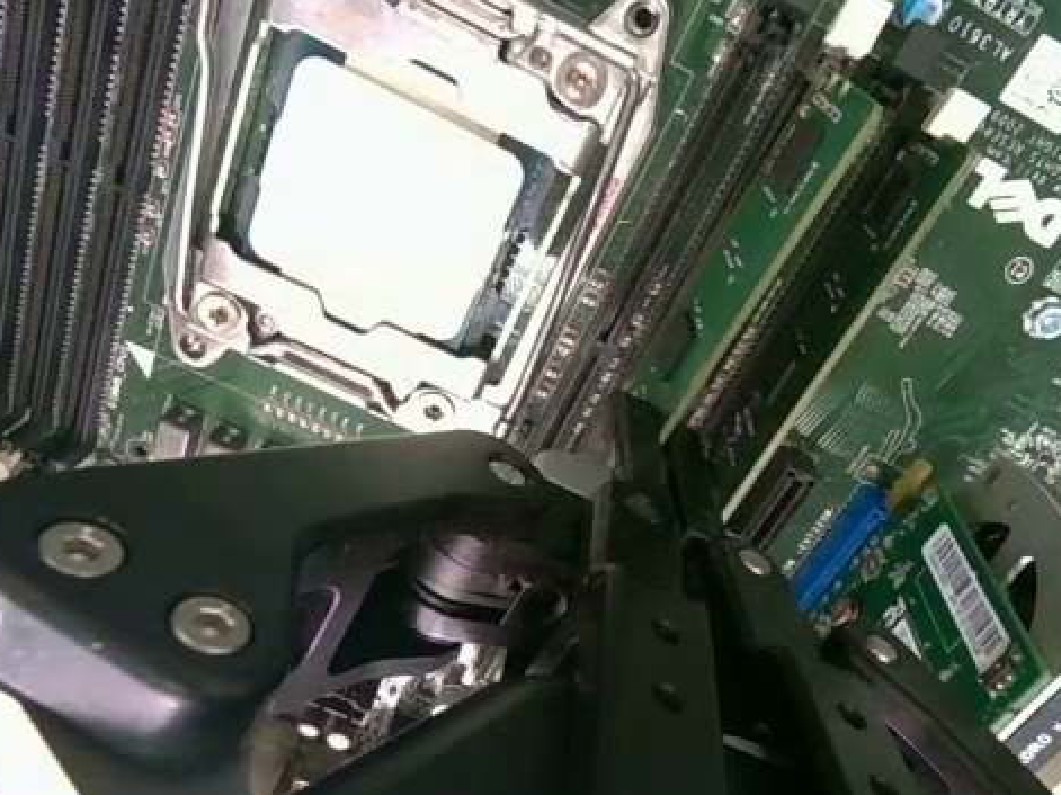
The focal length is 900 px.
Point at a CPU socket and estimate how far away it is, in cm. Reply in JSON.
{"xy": [415, 152], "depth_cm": 15.6}
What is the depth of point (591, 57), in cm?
14.9
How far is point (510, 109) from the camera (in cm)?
15.2
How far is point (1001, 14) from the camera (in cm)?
14.5
